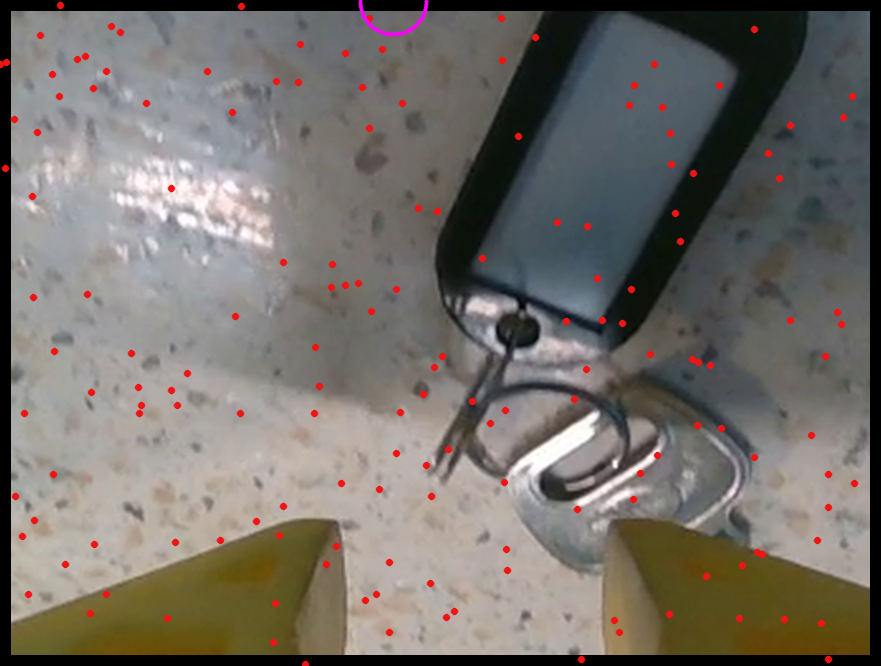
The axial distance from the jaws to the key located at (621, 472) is 1.7 cm.
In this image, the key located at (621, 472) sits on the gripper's right.
